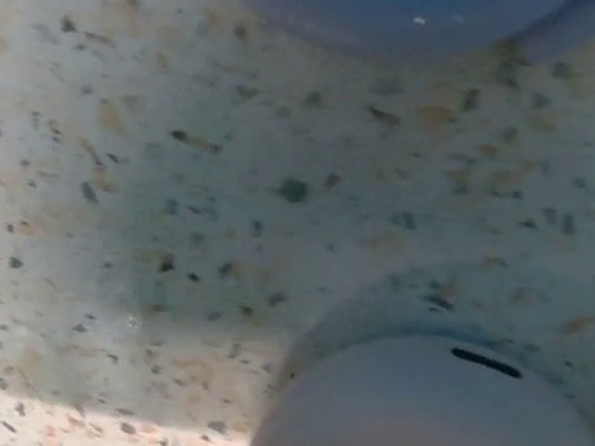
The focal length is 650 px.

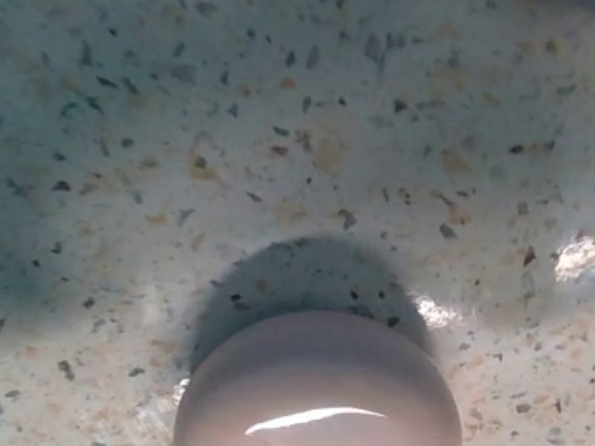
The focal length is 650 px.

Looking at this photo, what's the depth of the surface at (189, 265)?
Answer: 111 mm
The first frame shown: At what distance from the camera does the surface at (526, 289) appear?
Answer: 83 mm
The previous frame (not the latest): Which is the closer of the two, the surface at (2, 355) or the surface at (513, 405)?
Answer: the surface at (513, 405)
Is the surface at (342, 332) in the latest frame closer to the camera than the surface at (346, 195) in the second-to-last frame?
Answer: no
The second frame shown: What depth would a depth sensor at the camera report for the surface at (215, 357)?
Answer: 108 mm
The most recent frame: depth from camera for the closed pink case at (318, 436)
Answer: 101 mm
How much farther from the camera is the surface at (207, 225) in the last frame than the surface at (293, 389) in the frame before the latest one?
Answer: 23 mm
